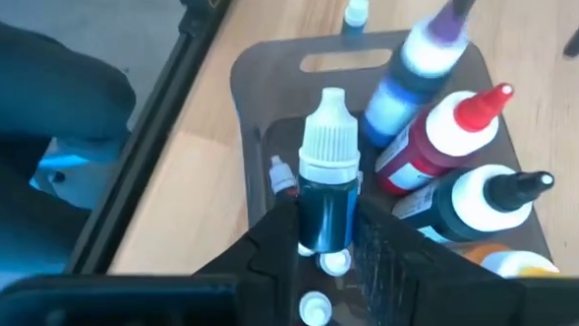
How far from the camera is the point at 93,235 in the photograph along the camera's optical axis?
221 millimetres

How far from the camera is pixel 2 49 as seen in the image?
19.69 inches

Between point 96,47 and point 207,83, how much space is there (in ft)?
4.77

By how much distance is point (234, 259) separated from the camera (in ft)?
0.21

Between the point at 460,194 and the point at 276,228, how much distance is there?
0.10 m

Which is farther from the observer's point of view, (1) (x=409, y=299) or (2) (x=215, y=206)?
(2) (x=215, y=206)

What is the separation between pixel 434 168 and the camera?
0.16 meters

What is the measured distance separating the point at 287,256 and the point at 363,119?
0.17m

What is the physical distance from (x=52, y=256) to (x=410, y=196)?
23.19 inches

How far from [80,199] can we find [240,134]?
3.321ft

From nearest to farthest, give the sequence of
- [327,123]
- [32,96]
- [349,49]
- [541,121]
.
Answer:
[327,123] < [349,49] < [541,121] < [32,96]

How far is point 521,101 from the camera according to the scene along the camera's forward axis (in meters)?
0.25

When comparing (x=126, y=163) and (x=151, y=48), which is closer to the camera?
(x=126, y=163)

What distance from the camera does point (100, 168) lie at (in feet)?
3.44

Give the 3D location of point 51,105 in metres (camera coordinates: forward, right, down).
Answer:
(0.546, -0.408, -0.098)

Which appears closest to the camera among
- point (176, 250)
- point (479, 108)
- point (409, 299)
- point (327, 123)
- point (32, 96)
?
point (409, 299)

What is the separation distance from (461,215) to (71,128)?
26.12 inches

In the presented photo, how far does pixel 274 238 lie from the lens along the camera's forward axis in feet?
0.24

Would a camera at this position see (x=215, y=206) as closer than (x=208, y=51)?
Yes

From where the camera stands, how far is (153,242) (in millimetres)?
221

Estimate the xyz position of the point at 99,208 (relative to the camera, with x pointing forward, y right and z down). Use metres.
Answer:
(0.224, -0.133, 0.032)

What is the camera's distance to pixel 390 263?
0.07 metres

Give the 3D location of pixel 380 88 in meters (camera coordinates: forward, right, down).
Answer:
(0.191, 0.055, -0.045)
